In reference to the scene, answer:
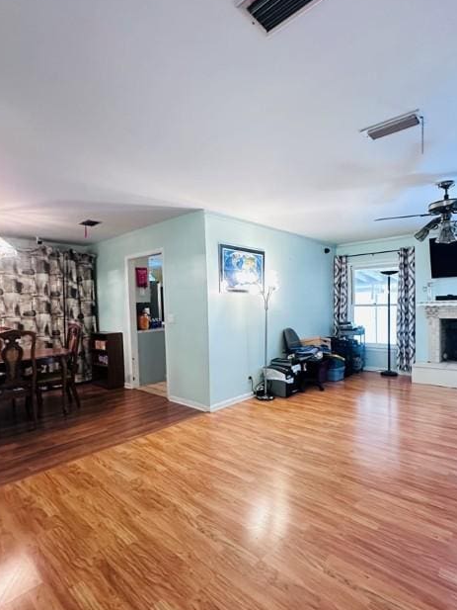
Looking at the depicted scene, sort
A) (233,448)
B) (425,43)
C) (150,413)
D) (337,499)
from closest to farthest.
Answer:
1. (425,43)
2. (337,499)
3. (233,448)
4. (150,413)

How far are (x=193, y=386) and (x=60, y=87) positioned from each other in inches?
136

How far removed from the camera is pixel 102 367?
19.1ft

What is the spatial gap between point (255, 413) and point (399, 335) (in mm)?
3632

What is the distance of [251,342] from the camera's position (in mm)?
4863

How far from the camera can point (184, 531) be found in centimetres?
197

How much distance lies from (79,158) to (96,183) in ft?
1.72

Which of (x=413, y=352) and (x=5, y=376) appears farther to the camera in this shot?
(x=413, y=352)

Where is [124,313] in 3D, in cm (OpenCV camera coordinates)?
(-181, 18, 575)

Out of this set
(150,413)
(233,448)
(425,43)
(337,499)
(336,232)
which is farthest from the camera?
(336,232)

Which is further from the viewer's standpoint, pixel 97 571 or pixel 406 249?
pixel 406 249

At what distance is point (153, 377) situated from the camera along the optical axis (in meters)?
5.90

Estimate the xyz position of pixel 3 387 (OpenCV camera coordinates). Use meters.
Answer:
(-2.38, 0.88, 3.48)

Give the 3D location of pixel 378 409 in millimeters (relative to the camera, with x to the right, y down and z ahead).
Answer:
(1981, 1387, 4090)

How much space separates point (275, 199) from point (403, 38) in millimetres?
2309

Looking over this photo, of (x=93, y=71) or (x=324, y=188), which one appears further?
(x=324, y=188)

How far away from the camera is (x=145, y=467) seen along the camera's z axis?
2800mm

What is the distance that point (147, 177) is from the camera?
309 centimetres

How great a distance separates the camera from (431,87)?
1.82m

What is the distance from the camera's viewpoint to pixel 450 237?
3459 mm

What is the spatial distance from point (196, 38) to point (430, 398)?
5012 mm

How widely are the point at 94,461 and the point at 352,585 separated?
2.33 metres

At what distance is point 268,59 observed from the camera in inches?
63.7
